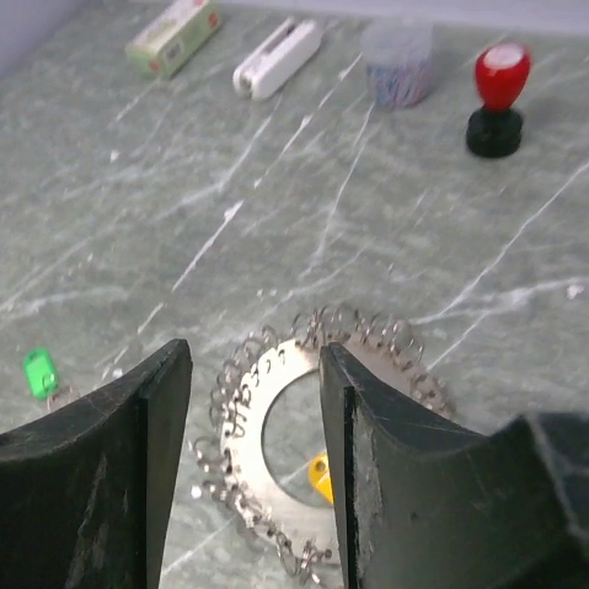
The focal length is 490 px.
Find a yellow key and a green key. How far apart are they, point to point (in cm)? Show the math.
Yellow key: pixel (317, 467), depth ≈ 28.4 cm
Green key: pixel (38, 365), depth ≈ 37.9 cm
Gap across the image ≈ 21.6 cm
Depth gap = 37.9 − 28.4 = 9.5 cm
Distance = √(gap across the image² + depth gap²) = √(21.6² + 9.5²) = 23.6 cm
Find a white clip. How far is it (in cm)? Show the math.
Position in the image: (266, 70)
Edge pixels: (261, 43), (293, 74)
Span in the image = √((293 − 261)² + (74 − 43)²) = 45 px
Physical span ≈ 4.6 cm
Depth = focal length × physical span ÷ span in the image = 490 × 4.6 ÷ 45 = 50.1 cm
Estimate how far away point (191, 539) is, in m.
0.282
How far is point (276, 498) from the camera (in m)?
0.281
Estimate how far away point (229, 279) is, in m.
0.379
